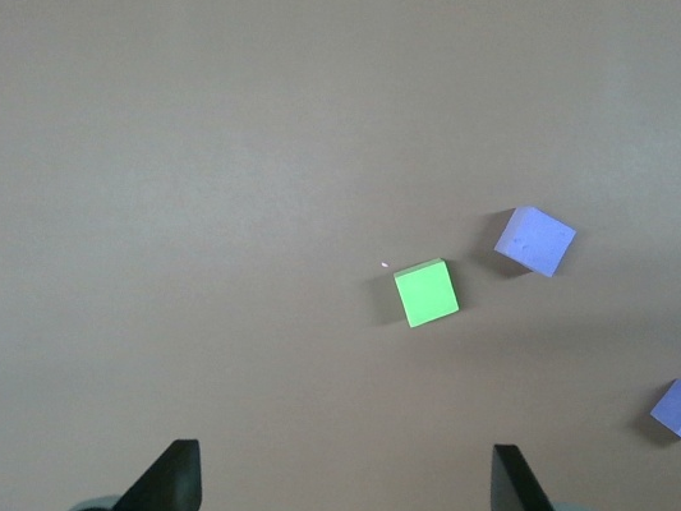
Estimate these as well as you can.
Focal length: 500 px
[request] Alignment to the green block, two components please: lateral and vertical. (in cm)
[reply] right 6.4 centimetres and up 1.5 centimetres
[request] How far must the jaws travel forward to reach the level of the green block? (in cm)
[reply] 40.1 centimetres
